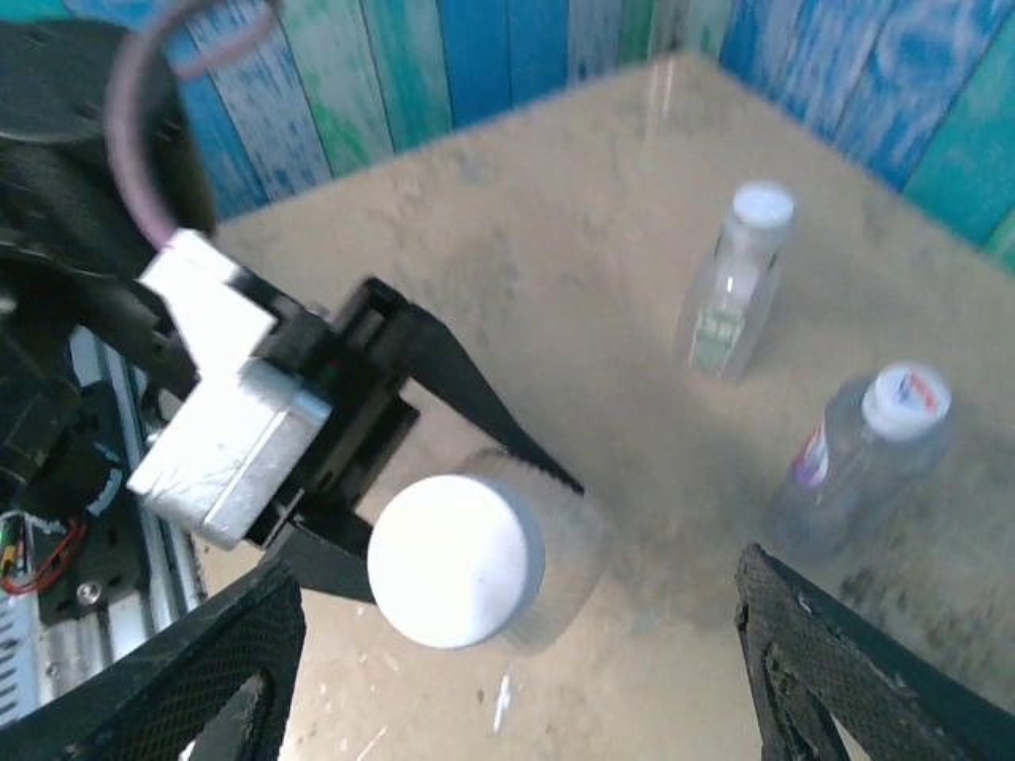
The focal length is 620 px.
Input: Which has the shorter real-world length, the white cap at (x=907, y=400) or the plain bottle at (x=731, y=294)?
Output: white cap
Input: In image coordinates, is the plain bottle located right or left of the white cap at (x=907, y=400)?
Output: left
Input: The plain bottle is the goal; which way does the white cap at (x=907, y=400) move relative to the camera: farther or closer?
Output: farther
